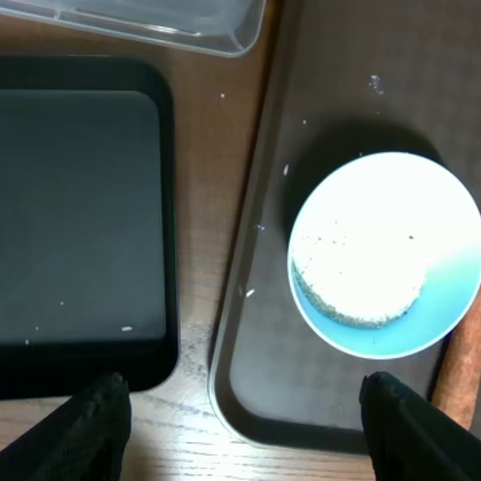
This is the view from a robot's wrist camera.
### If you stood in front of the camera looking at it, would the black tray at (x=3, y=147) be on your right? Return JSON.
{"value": "yes"}

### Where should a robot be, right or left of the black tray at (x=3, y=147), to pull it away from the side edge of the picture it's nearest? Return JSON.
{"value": "right"}

